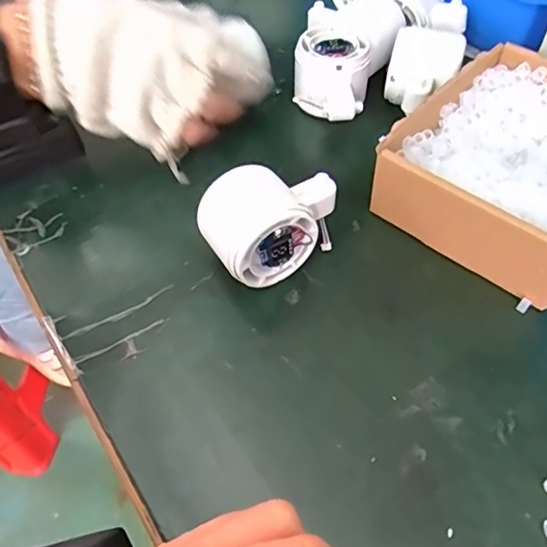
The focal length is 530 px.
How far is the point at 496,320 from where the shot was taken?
0.314 m

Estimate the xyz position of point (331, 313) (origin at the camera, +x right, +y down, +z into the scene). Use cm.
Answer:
(3.5, 2.4, 31.9)

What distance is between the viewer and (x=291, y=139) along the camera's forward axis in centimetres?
43.4

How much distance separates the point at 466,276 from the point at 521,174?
0.073 m

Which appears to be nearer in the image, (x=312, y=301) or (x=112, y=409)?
(x=112, y=409)

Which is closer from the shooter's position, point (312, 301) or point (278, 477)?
point (278, 477)

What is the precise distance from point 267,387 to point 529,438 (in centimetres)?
13.6

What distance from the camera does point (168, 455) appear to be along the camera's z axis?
0.879 feet

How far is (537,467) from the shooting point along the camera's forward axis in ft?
0.856

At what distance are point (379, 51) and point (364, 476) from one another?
1.051ft

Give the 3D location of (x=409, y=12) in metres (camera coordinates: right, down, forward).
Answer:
(0.113, -0.216, 0.440)

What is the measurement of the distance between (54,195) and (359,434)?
264 mm

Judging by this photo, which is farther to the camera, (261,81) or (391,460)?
(261,81)

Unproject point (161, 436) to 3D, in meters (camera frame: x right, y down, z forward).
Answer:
(-0.057, 0.083, 0.271)

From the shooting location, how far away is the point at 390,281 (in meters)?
0.334

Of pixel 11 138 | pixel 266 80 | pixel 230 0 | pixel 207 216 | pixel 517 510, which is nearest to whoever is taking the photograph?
pixel 517 510

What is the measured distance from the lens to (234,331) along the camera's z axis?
310 mm

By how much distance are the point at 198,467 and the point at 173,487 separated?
15mm

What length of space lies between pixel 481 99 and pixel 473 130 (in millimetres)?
27

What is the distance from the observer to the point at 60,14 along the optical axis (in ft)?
1.122

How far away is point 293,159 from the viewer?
0.436m

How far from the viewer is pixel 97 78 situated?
14.01 inches

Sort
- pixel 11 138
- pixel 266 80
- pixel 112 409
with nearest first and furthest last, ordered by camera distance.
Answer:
pixel 112 409 → pixel 11 138 → pixel 266 80
